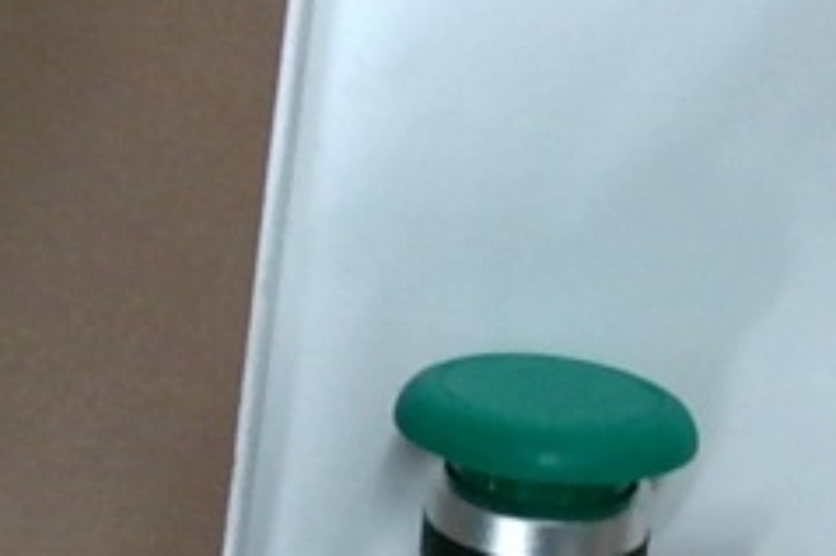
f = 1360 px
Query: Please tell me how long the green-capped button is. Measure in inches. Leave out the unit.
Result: 1.4
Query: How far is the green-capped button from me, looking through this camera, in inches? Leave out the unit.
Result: 6.3
